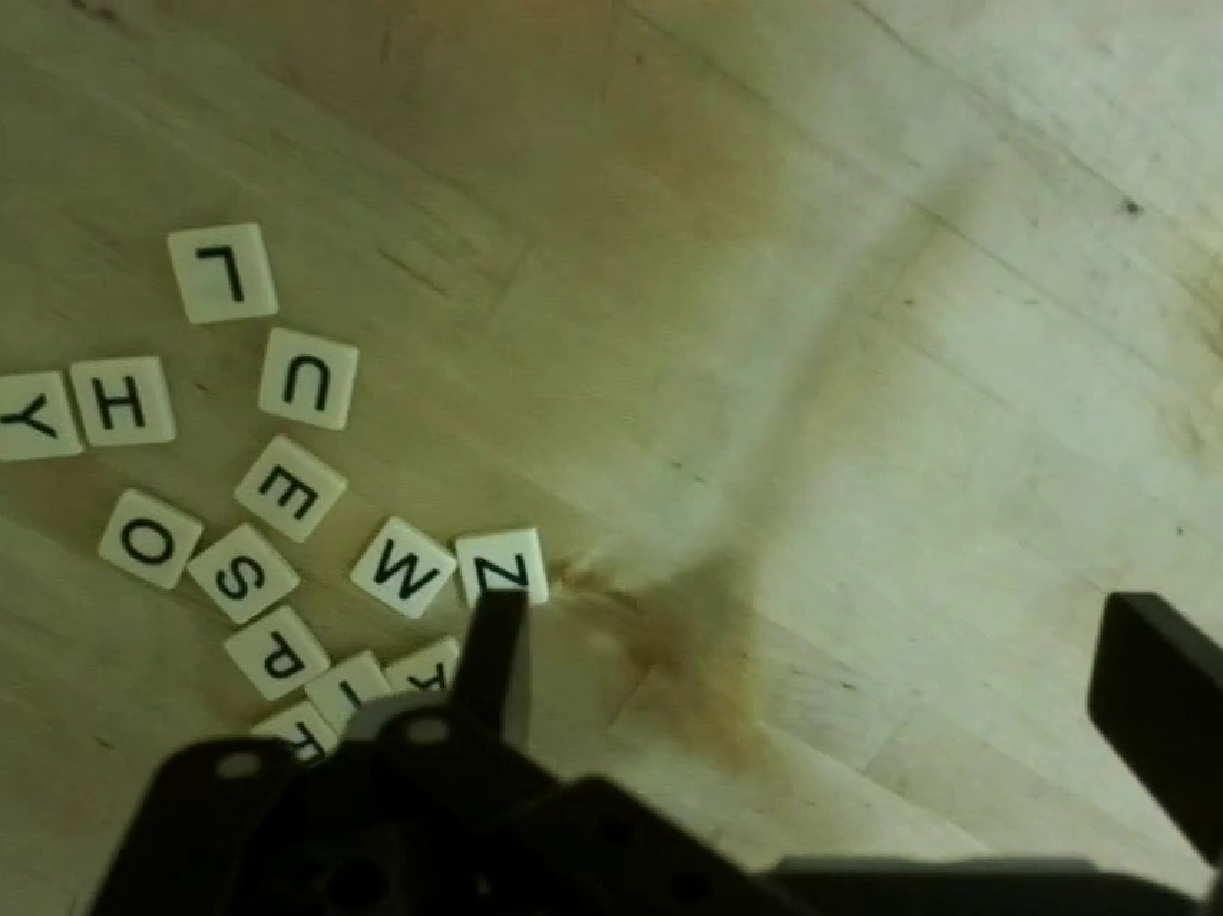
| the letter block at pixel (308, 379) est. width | 19 mm |
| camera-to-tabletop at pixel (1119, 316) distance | 222 mm |
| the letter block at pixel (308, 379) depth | 224 mm |
